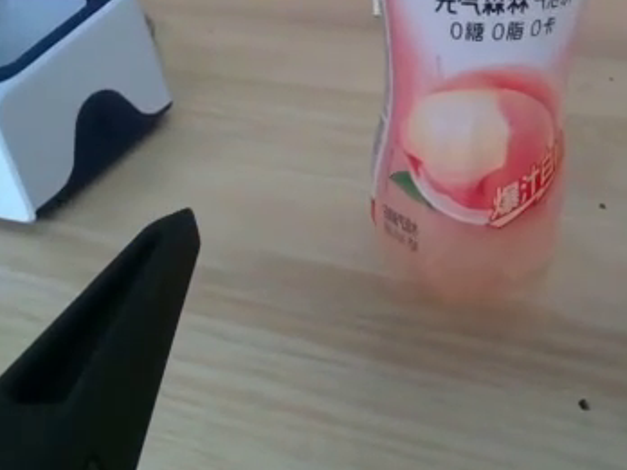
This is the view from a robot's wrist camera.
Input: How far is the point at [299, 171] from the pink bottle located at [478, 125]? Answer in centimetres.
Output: 14.2 centimetres
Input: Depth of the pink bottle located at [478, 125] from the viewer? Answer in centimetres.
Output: 15.3 centimetres
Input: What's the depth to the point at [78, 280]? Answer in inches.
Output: 9.7 inches
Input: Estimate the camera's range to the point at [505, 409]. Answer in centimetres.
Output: 17.6 centimetres
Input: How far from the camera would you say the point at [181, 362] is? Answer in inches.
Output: 8.2 inches
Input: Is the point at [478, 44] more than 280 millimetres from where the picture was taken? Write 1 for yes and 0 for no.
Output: 0
